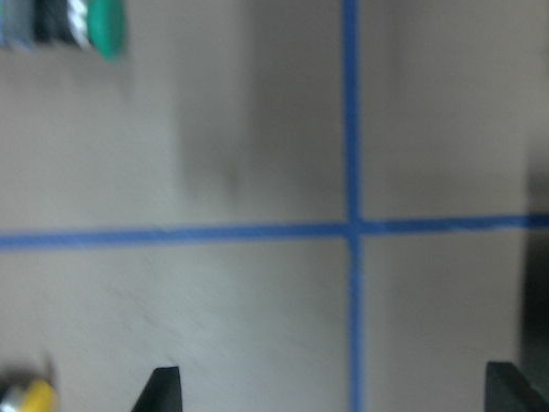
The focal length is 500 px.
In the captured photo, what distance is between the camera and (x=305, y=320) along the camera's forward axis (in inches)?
12.98

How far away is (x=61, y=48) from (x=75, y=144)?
0.054 m

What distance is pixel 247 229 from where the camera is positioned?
0.314 metres

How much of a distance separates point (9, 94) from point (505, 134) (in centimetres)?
30.2

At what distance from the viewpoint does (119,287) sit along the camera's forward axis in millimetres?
313

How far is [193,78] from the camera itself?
29.2cm

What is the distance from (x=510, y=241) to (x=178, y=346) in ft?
0.758

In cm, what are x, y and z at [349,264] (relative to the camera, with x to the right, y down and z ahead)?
(4.9, 3.8, 32.5)

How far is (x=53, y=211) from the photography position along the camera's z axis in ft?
0.983

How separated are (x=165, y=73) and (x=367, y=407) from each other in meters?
0.258

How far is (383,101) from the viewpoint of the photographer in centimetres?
30.6

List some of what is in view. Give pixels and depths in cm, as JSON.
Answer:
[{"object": "loose green button", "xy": [46, 18], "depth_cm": 25.1}]

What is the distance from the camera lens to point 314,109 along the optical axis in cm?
30.3

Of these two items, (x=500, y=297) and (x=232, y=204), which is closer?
(x=232, y=204)

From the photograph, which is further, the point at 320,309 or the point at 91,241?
the point at 320,309

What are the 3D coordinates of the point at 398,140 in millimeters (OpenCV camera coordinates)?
(78, -42, 311)

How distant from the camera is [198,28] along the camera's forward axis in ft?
0.941

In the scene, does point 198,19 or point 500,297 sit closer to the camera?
point 198,19
